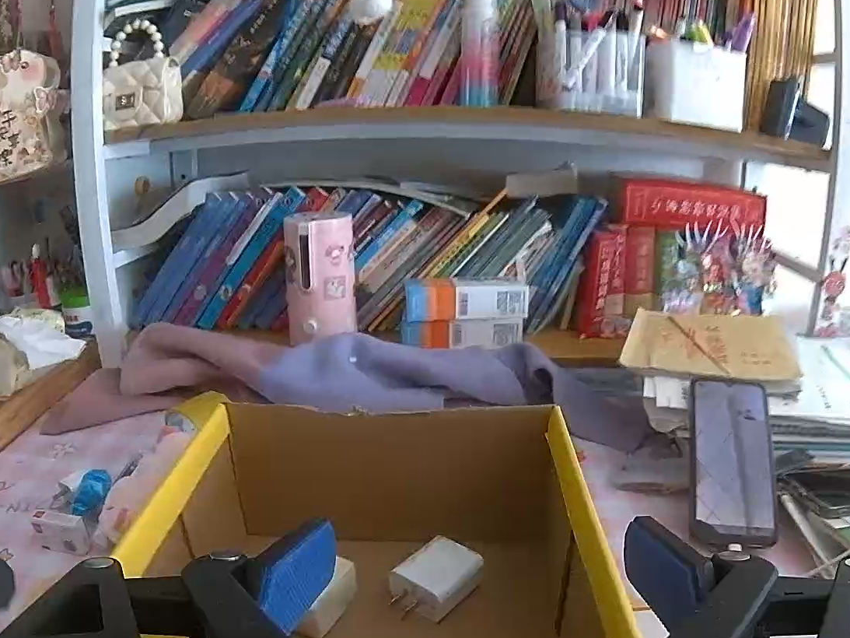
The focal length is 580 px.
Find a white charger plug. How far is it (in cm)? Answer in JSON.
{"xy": [436, 576], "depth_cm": 36.6}
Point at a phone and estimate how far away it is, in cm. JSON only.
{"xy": [734, 470], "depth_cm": 45.4}
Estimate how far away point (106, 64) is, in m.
0.552
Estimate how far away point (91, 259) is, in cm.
62.7
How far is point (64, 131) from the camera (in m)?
0.602
